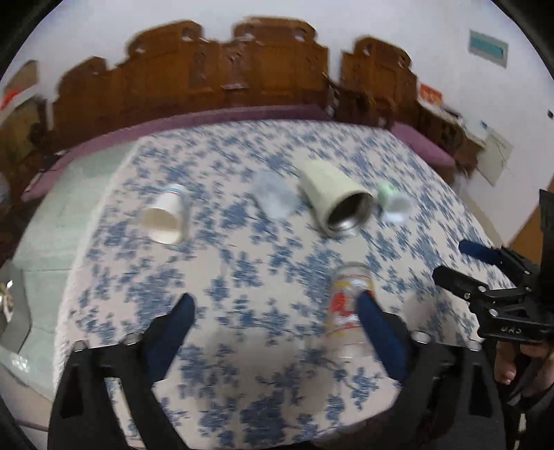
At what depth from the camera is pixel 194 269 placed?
283mm

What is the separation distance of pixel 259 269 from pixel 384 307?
0.610ft

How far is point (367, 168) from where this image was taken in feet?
1.649

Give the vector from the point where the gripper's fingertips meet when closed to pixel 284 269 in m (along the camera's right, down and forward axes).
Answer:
(0.010, 0.012, 0.162)

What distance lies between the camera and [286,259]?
30.4cm

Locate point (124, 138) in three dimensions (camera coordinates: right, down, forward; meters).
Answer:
(-0.847, -0.536, 0.868)

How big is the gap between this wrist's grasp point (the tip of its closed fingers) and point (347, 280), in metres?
0.130

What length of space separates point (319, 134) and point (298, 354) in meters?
0.626

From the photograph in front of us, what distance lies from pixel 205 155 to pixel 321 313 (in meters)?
0.454

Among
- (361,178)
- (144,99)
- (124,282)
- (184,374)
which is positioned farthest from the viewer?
(144,99)

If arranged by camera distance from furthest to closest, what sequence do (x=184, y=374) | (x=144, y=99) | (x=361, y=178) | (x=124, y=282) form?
(x=144, y=99) → (x=361, y=178) → (x=124, y=282) → (x=184, y=374)

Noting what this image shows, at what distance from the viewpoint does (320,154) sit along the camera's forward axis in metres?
0.525

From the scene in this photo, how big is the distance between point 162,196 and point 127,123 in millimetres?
1265

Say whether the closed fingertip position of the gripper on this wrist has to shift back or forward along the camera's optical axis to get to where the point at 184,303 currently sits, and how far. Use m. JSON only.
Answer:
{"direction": "back", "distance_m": 0.025}

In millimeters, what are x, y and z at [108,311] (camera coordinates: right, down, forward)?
(-242, 109, 221)

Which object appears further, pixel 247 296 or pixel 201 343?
pixel 247 296

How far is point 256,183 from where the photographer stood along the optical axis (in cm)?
35.2

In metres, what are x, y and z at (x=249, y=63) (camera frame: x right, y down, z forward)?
(-0.163, -1.042, 0.973)

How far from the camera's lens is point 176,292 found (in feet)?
0.844

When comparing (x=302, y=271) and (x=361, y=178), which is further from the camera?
(x=361, y=178)

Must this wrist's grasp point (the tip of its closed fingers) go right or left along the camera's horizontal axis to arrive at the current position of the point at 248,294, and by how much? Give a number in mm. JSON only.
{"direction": "left", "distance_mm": 37}

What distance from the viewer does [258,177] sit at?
0.352 metres

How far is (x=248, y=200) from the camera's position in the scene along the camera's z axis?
0.383 m

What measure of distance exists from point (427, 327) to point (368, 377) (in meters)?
0.123

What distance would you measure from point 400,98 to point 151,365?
1864 millimetres

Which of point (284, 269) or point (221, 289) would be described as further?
point (284, 269)

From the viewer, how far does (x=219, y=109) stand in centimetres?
109.9
